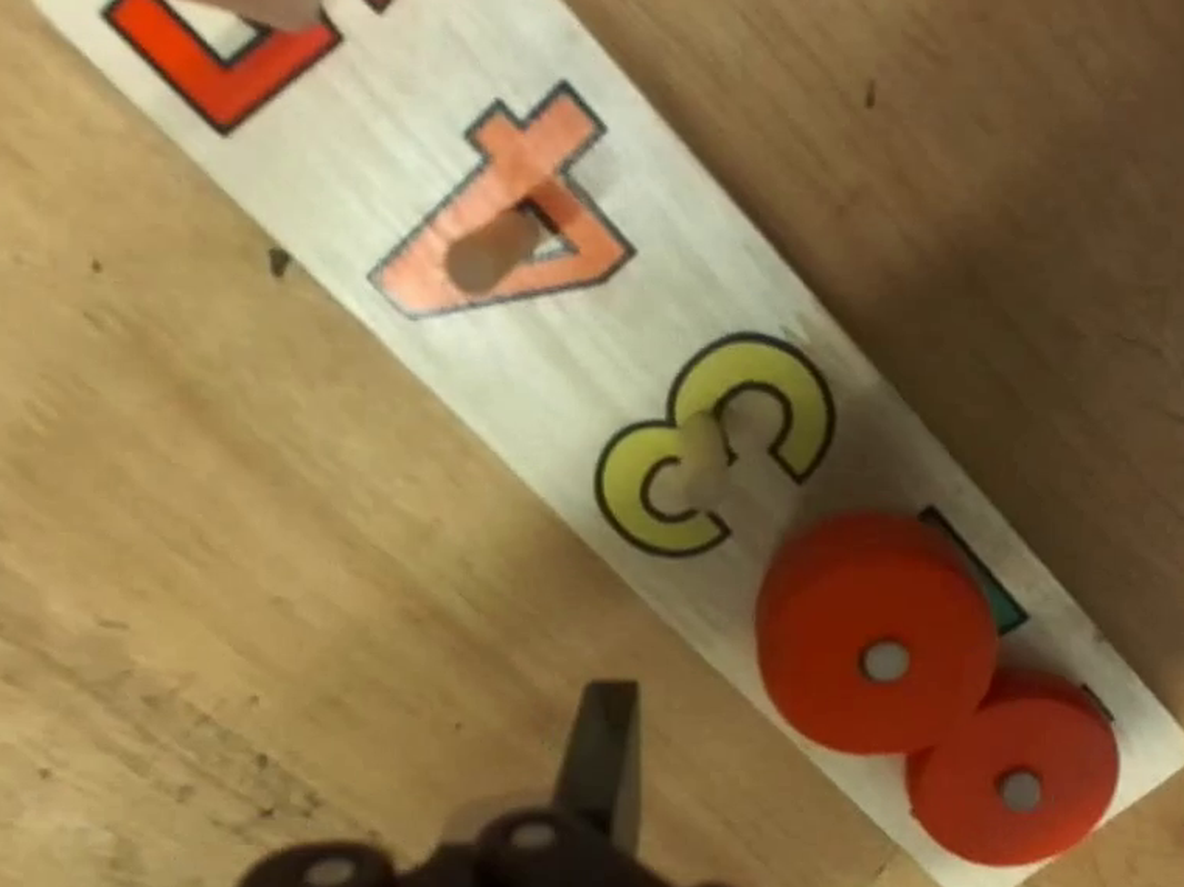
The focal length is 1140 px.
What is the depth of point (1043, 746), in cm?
18.9
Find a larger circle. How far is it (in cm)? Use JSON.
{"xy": [877, 637], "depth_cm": 16.7}
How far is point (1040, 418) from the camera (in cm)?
19.2
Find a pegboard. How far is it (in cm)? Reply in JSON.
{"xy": [558, 365], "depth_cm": 18.0}
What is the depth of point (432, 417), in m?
0.187
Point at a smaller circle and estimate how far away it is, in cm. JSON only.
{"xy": [1016, 777], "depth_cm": 19.0}
